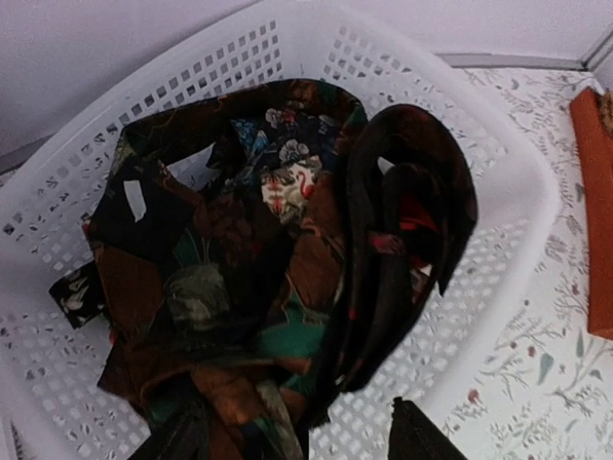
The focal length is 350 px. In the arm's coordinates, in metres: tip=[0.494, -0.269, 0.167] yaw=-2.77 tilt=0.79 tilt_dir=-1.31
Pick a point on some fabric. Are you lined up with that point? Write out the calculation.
Fabric: at (262, 290)
Spot straight below the gripper: (279, 391)
Offset right in the picture ≈ -0.010 m
Offset up in the picture ≈ 0.059 m
Picture right, in the arm's axes = (cos(yaw), sin(yaw)) = (cos(-2.77), sin(-2.77)) = (-0.932, -0.363)
Picture up, in the arm's axes = (-sin(yaw), cos(yaw)) = (0.363, -0.932)
Move = offset right × picture right + offset up × picture up = -0.010 × (-0.932, -0.363) + 0.059 × (0.363, -0.932) = (0.031, -0.051) m
Goal = tip + move = (0.494, -0.269) + (0.031, -0.051) = (0.525, -0.320) m
Length of the move = √(0.031² + (-0.051)²) = 0.060 m
Lined up (within 0.02 m)? 0.060 ≥ 0.02, so no
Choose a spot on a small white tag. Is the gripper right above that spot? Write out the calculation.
Small white tag: at (131, 187)
Spot straight below the gripper: (279, 391)
Offset right in the picture ≈ -0.093 m
Offset up in the picture ≈ 0.112 m
Picture right, in the arm's axes = (cos(yaw), sin(yaw)) = (cos(-2.77), sin(-2.77)) = (-0.932, -0.363)
Picture up, in the arm's axes = (-sin(yaw), cos(yaw)) = (0.363, -0.932)
Move = offset right × picture right + offset up × picture up = -0.093 × (-0.932, -0.363) + 0.112 × (0.363, -0.932) = (0.127, -0.071) m
Goal = tip + move = (0.494, -0.269) + (0.127, -0.071) = (0.621, -0.340) m
Length of the move = √(0.127² + (-0.071)²) = 0.145 m
Lined up (within 0.02 m)? 0.145 ≥ 0.02, so no
